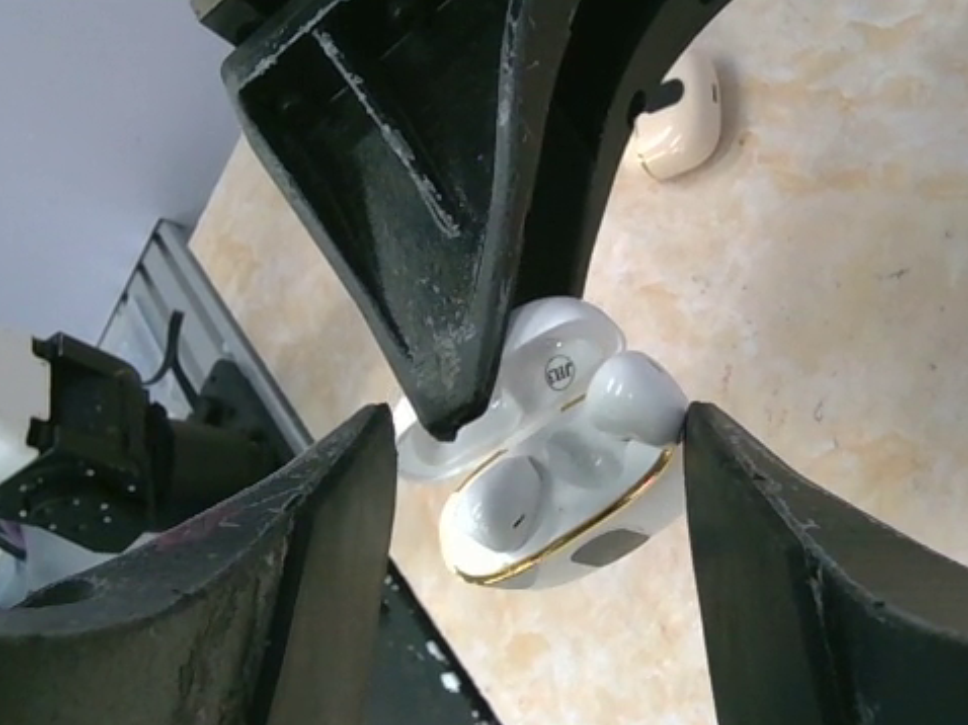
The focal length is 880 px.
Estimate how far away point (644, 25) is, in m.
0.19
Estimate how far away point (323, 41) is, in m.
0.17
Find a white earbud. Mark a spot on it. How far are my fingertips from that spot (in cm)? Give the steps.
Where the fingertips would meet: at (540, 420), depth ≈ 14.9 cm
White earbud: at (636, 404), depth ≈ 15.2 cm
Ahead = object depth − fingertip depth = 15.2 − 14.9 = 0.3 cm
Right of the fingertips ≈ 1.7 cm
Down from the fingertips ≈ -0.2 cm
Straight-line distance = √(ahead² + right² + down²) = √(0.3² + 1.7² + (-0.2)²) = 1.7 cm
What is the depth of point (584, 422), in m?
0.16
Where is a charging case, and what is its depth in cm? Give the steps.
Pixel: (566, 497)
Edge pixels: (440, 532), (660, 366)
Size in pixels = √((660 − 440)² + (532 − 366)²) = 276 px
Real size ≈ 5.4 cm
Distance from the camera = focal length × real size / size in pixels = 880 × 5.4 / 276 = 17.2 cm
